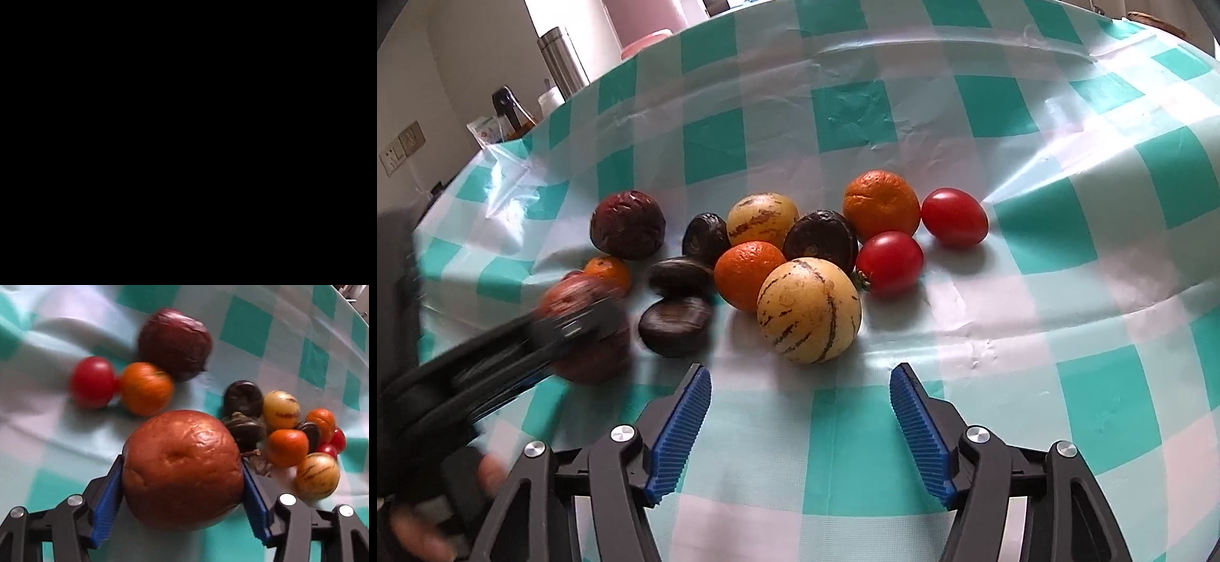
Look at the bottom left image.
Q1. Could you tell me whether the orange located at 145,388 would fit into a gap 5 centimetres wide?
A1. yes

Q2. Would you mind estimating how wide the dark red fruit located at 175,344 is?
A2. 5.8 centimetres wide.

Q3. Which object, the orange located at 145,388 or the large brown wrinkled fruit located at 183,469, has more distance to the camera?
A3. I think the orange.

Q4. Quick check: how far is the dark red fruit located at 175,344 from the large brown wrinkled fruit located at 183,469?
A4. I'd say 10.0 centimetres.

